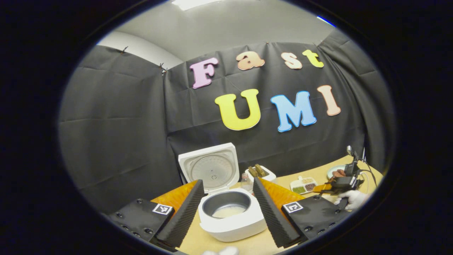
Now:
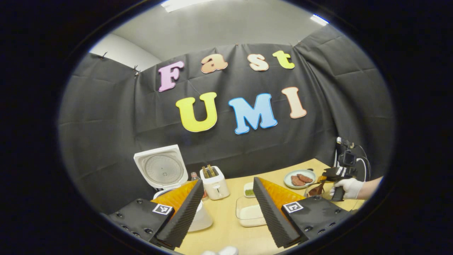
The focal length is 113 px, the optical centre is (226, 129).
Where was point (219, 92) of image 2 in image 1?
[260, 89]
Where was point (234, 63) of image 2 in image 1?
[269, 60]
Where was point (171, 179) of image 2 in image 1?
[219, 182]
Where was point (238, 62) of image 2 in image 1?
[273, 60]
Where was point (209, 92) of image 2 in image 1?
[251, 89]
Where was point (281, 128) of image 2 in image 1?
[319, 125]
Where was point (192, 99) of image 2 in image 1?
[233, 96]
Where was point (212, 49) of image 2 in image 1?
[244, 47]
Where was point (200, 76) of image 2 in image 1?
[237, 73]
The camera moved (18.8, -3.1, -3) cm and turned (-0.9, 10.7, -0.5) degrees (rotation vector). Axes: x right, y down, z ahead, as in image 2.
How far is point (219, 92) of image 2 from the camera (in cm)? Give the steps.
In image 1: (260, 89)
Lens distortion: too large to triangulate
Estimated depth ≈ 94.9 cm
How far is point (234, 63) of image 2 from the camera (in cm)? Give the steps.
In image 1: (269, 60)
Lens distortion: too large to triangulate
Estimated depth ≈ 93.4 cm
